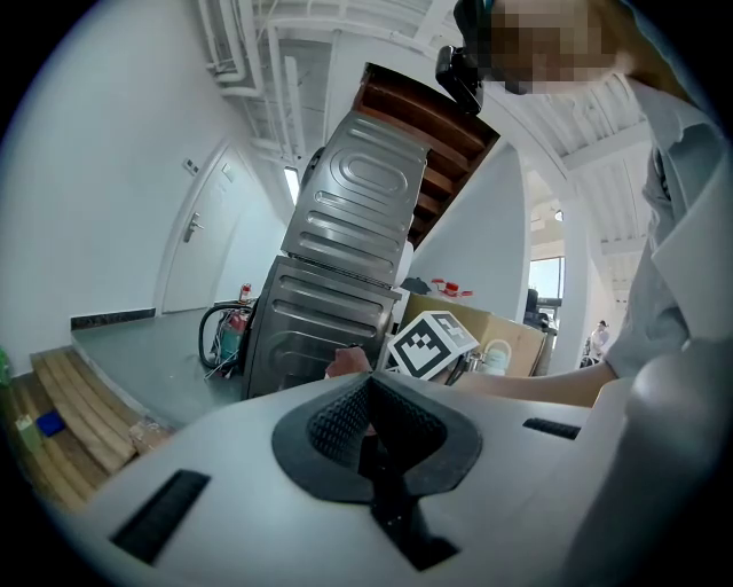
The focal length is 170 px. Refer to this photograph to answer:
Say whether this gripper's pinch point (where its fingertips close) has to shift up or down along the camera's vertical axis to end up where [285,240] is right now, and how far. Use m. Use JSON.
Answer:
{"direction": "up", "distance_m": 0.232}

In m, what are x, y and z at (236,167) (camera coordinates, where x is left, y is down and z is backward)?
(1.677, -1.537, -1.640)

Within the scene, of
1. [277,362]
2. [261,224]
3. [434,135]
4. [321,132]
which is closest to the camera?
[277,362]

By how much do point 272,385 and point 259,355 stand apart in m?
0.135

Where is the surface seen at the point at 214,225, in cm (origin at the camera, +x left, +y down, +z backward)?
(192.0, -78.5, -169.4)

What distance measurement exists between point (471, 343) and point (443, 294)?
0.674m

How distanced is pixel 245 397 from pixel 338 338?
18.94 inches

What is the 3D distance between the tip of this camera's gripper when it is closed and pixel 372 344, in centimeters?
60.6

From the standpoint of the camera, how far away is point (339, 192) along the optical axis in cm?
65.3

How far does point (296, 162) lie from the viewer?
1.991 meters

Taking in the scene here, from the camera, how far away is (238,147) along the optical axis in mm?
1476

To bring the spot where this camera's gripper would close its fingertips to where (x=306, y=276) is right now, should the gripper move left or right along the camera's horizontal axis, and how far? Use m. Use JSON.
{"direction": "left", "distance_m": 0.235}

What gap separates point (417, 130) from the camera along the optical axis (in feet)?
3.950

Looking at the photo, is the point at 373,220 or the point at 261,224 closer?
the point at 373,220

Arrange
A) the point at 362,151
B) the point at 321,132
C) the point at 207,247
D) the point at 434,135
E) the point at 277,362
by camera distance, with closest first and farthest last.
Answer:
the point at 277,362 < the point at 362,151 < the point at 434,135 < the point at 321,132 < the point at 207,247

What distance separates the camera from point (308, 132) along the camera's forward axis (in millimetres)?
1526

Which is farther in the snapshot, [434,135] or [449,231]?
[449,231]

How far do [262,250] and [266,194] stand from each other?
1.166m

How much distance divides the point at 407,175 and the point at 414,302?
2.149 ft

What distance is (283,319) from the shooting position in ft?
1.988

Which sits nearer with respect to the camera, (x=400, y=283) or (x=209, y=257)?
(x=400, y=283)

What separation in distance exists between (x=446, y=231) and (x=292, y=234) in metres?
1.766

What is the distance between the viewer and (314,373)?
2.070 feet

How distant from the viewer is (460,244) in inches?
60.43

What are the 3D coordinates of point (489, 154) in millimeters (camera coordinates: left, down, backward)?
(-1169, -1274, -1198)

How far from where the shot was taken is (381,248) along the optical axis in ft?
2.289

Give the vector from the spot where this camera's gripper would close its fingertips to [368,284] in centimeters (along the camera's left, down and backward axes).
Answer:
(0.4, -6.4, -57.2)
